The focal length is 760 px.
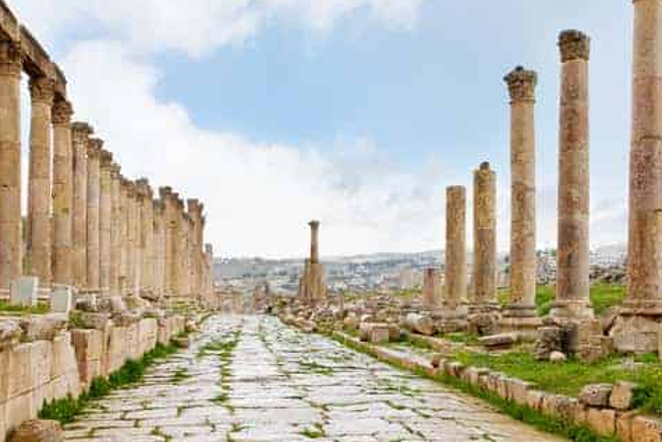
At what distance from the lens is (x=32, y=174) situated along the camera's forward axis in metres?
17.0

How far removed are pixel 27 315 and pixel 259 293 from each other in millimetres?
60235

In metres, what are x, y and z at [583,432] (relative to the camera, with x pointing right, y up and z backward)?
(2.52, -2.13, -7.54)

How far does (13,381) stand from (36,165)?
11.0 m

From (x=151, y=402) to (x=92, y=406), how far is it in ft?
2.61

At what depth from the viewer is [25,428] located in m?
6.66

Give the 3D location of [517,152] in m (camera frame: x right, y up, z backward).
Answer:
(4.29, 1.52, -18.06)

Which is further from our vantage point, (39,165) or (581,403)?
(39,165)

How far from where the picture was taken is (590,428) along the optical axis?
7.53 meters

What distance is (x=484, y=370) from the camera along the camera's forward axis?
11041 mm

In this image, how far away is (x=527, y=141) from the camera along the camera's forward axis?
1803 cm

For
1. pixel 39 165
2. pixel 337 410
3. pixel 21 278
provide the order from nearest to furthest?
pixel 337 410 < pixel 21 278 < pixel 39 165

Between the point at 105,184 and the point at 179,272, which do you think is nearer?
the point at 105,184

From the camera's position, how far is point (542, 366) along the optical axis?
427 inches

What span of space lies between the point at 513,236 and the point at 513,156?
74.4 inches

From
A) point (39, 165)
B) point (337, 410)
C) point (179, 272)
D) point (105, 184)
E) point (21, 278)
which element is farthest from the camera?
point (179, 272)

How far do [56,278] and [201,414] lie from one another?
10.8 m

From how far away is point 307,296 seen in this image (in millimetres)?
47428

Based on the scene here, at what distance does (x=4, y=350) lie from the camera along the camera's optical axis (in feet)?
21.5

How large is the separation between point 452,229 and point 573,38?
783 cm

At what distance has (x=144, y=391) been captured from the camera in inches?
437

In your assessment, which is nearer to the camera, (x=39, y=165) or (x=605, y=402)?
(x=605, y=402)

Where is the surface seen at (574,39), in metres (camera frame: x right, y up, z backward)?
(4.90, 3.59, -16.10)
